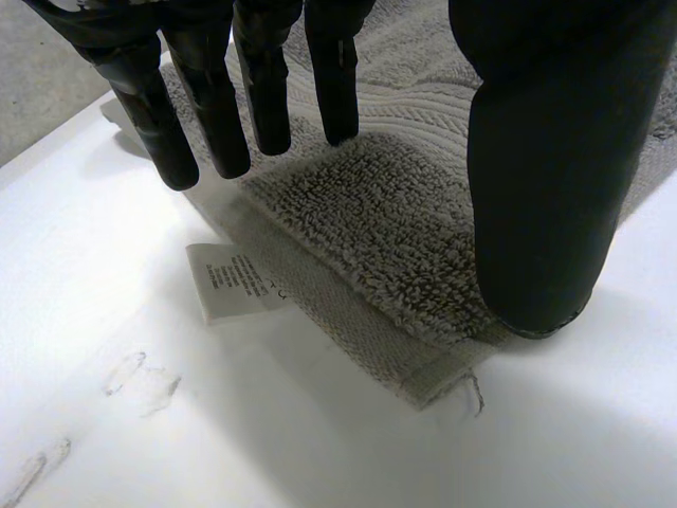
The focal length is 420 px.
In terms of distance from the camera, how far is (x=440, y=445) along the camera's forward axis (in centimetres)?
8.7

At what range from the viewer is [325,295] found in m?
0.12

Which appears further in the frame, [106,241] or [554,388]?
[106,241]

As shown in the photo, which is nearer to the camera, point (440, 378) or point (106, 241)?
point (440, 378)

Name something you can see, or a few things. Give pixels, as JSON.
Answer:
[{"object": "white label", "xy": [227, 279]}]

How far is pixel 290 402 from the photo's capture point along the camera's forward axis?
0.354ft

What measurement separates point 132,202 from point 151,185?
0.051ft

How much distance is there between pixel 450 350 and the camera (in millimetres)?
100

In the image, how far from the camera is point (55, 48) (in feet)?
1.82

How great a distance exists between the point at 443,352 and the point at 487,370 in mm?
11

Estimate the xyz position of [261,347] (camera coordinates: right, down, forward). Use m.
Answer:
(-0.023, 0.027, 0.125)

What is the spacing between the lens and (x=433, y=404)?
0.09m

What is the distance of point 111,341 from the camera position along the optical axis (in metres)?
0.16

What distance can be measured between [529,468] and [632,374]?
28 mm

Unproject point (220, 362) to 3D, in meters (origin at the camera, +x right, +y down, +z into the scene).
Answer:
(-0.037, 0.032, 0.127)

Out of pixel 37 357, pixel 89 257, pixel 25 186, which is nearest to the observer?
pixel 37 357

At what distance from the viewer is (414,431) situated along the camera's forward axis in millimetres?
91

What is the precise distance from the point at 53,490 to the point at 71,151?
394 millimetres
